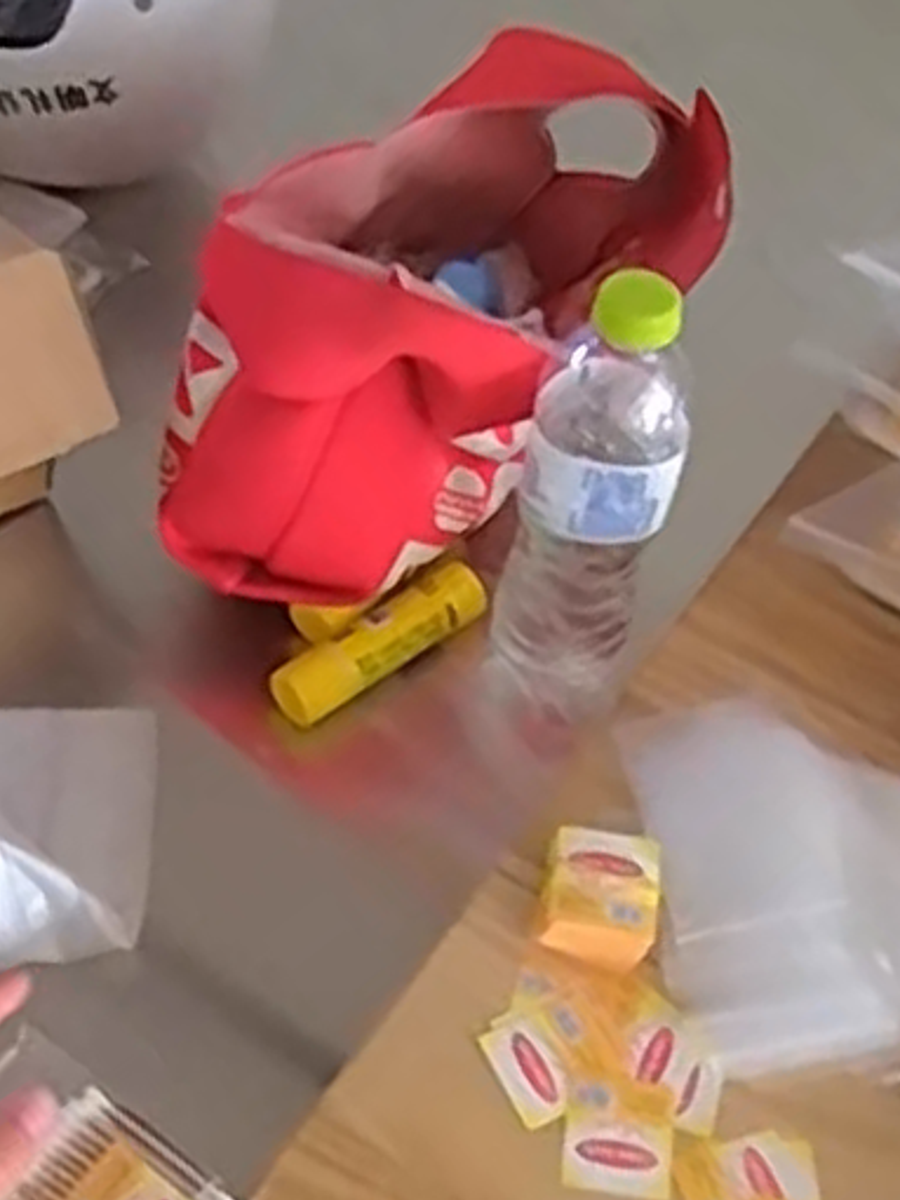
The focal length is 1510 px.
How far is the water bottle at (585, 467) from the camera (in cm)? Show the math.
Endpoints: (653, 270), (542, 713)
True span ≈ 19.8 cm
Apparent span = √((653 − 542)² + (713 − 270)²) = 457 px
Distance = focal length × true span / apparent span = 1510 × 19.8 / 457 = 65.4 cm
